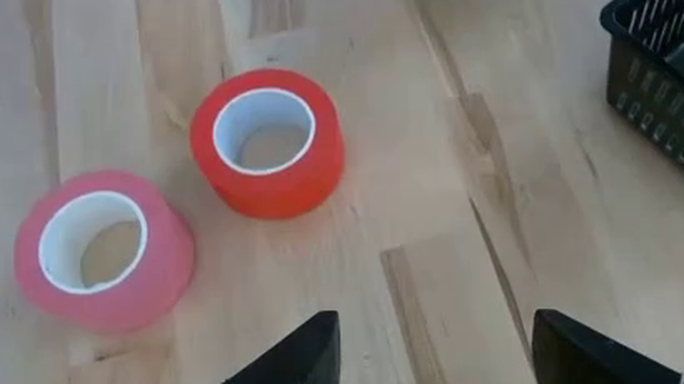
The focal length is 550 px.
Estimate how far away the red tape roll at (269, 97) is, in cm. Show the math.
True size: about 6.4 cm
Opposite edges: (237, 77), (303, 210)
Size in pixels = sqrt((303 - 237)^2 + (210 - 77)^2) = 148 px
Distance = focal length * true size / size in pixels = 550 * 6.4 / 148 = 23.8 cm
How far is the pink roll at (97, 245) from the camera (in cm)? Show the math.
True size: about 6.6 cm
Opposite edges: (28, 216), (186, 284)
Size in pixels = sqrt((186 - 28)^2 + (284 - 216)^2) = 172 px
Distance = focal length * true size / size in pixels = 550 * 6.6 / 172 = 21.1 cm
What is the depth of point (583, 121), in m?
0.25
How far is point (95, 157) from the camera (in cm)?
25.0
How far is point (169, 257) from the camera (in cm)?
21.1
